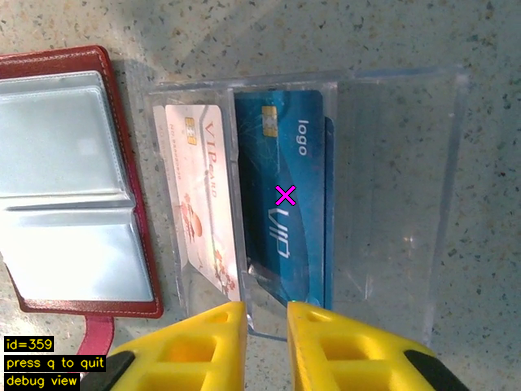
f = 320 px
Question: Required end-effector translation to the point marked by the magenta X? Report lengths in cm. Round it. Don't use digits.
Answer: right: one centimetre, then up: two centimetres, then forward: four centimetres

